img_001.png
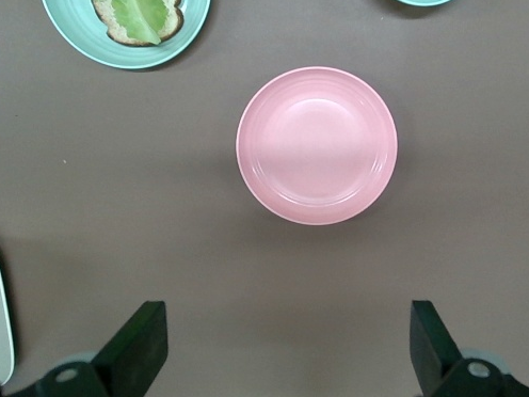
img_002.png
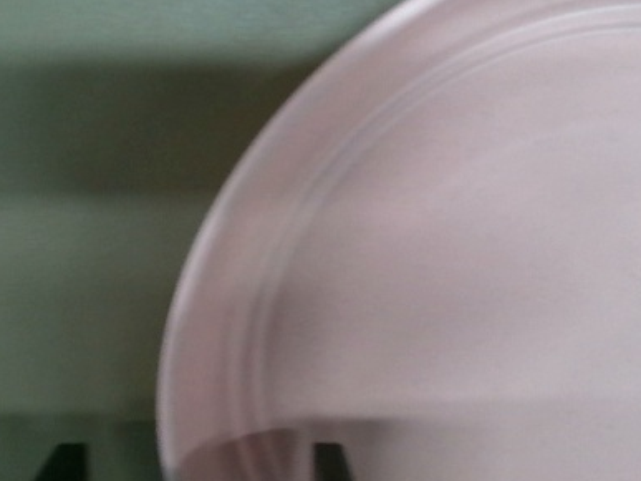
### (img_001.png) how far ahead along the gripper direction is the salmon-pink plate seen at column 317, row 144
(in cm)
about 37.0 cm

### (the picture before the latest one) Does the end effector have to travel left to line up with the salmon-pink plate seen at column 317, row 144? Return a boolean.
false

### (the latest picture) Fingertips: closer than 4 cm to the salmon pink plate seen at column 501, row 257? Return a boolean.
false

